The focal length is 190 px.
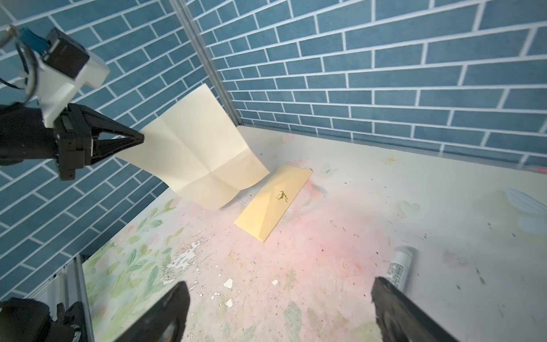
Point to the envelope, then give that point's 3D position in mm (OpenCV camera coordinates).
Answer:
(275, 201), at (-7, 55, 502)

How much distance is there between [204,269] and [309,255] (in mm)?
241

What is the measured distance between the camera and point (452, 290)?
0.904 feet

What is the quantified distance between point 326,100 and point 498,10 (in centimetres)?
33.3

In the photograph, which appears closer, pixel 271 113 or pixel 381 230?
pixel 381 230

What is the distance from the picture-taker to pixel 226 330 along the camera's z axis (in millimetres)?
337

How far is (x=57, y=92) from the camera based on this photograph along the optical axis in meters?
0.210

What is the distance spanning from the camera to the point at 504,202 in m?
0.328

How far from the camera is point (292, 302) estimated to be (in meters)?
0.332

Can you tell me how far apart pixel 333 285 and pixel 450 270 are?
17.6cm

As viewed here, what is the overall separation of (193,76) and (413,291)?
0.893 metres

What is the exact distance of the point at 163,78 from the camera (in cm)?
68.5

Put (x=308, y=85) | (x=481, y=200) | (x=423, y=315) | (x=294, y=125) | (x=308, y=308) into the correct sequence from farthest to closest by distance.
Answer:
1. (x=294, y=125)
2. (x=308, y=85)
3. (x=481, y=200)
4. (x=308, y=308)
5. (x=423, y=315)

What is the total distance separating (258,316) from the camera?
13.19 inches

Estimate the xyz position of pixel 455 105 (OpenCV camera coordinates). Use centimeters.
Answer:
(35.0, -13.7, 38.2)

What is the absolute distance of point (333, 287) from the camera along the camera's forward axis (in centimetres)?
32.7

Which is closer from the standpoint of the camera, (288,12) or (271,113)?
(288,12)

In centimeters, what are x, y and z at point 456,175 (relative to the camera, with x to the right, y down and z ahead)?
(35.8, -0.8, 38.8)

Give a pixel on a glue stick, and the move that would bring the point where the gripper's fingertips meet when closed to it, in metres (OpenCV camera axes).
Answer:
(399, 266), offset (0.186, 0.074, 0.199)
